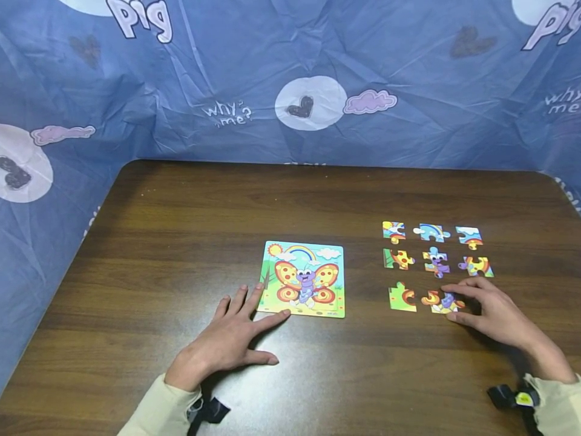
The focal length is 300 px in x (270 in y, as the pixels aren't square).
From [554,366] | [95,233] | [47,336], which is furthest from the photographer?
[95,233]

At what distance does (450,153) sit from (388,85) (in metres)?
0.26

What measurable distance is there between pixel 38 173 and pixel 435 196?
2.450 feet

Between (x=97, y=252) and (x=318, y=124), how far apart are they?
49.8 cm

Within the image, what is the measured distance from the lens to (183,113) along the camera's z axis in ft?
1.81

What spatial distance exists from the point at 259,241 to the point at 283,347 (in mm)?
213

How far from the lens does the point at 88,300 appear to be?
509mm

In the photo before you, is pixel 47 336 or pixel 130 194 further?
pixel 130 194

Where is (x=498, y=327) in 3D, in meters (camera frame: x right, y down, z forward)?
(0.287, 0.168, 0.428)

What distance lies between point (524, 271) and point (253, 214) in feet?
1.69

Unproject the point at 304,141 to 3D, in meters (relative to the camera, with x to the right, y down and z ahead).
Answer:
(0.029, -0.176, 0.639)

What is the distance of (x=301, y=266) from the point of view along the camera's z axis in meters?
0.56

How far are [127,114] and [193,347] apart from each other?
48.3 cm

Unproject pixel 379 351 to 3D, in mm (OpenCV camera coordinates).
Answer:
(137, 229, 473)

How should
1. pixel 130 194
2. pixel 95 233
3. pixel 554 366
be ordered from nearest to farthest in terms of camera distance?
1. pixel 554 366
2. pixel 95 233
3. pixel 130 194

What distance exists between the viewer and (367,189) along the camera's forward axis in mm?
688

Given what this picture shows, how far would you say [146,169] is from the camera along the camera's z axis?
703 millimetres

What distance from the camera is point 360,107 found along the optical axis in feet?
1.81

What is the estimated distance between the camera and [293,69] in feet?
1.53

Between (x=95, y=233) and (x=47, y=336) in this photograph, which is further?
(x=95, y=233)

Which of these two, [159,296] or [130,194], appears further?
[130,194]

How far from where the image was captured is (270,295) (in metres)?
0.52

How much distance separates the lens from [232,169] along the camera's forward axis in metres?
0.71
